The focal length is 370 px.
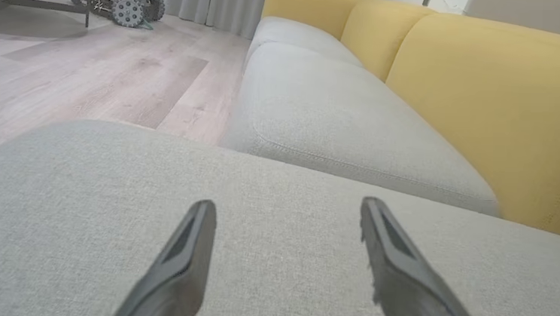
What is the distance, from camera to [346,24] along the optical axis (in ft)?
8.841

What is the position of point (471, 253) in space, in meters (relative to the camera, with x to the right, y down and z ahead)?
(0.212, 0.106, 0.398)

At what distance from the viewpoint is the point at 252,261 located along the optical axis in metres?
0.296

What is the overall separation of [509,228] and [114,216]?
51.6 centimetres

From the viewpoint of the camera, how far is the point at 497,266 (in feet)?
1.276

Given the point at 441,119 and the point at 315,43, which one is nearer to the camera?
the point at 441,119

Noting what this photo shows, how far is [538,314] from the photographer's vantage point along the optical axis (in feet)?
1.085

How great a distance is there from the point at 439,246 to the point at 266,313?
0.229 meters

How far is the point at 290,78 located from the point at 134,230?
766 mm

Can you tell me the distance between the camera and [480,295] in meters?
0.334

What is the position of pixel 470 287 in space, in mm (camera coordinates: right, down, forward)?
(181, 123, 340)

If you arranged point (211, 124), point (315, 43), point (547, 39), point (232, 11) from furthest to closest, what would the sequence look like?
point (232, 11) > point (315, 43) > point (211, 124) > point (547, 39)

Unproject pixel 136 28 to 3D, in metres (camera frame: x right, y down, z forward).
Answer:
(-0.991, -0.893, 2.596)

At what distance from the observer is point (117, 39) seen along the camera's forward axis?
219.6 centimetres

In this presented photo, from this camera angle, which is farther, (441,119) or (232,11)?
(232,11)

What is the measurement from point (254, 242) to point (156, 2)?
299.7 cm

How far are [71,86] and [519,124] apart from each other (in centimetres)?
147.6

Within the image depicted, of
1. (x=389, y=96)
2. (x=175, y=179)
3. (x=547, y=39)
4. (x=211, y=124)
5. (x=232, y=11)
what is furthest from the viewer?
(x=232, y=11)

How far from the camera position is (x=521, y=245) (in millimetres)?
460

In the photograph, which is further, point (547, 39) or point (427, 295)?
point (547, 39)

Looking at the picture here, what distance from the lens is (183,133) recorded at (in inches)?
52.30

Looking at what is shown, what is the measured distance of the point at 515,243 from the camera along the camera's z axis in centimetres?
45.9

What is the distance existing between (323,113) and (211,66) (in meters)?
1.632
